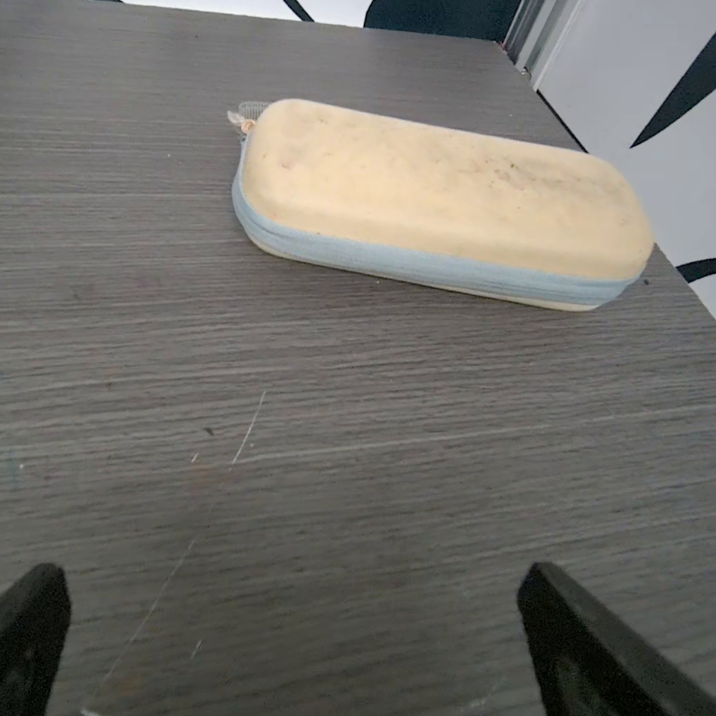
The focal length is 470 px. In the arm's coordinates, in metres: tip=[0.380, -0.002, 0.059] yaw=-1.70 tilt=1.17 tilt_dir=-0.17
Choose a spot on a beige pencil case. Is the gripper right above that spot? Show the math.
Beige pencil case: pixel (438, 207)
Spot straight below the gripper: (273, 631)
Gap right in the picture ≈ 0.061 m
Gap up in the picture ≈ 0.132 m
Picture right, in the arm's axes = (cos(yaw), sin(yaw)) = (cos(-1.70), sin(-1.70)) = (-0.129, -0.992)
Picture up, in the arm's axes = (-sin(yaw), cos(yaw)) = (0.992, -0.129)
Move = gap right · picture right + gap up · picture up = 0.061 · (-0.129, -0.992) + 0.132 · (0.992, -0.129) = (0.123, -0.078) m
Goal = tip + move = (0.380, -0.002) + (0.123, -0.078) = (0.503, -0.080) m
Length of the move = √(0.123² + (-0.078)²) = 0.146 m
Lined up (within 0.02 m)? 0.146 ≥ 0.02, so no
